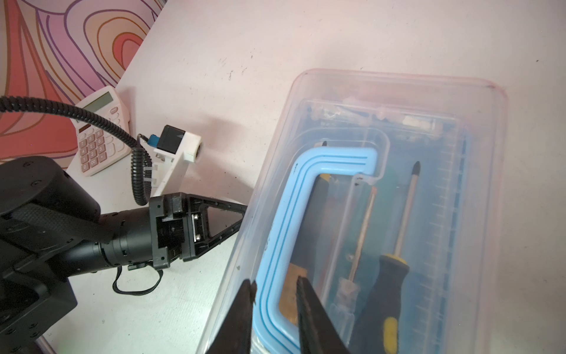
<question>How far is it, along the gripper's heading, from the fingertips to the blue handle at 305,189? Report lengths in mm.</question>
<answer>approximately 66 mm</answer>
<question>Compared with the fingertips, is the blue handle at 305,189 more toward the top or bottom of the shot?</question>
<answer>top</answer>
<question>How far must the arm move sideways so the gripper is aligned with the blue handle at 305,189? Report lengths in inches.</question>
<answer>1 in right</answer>
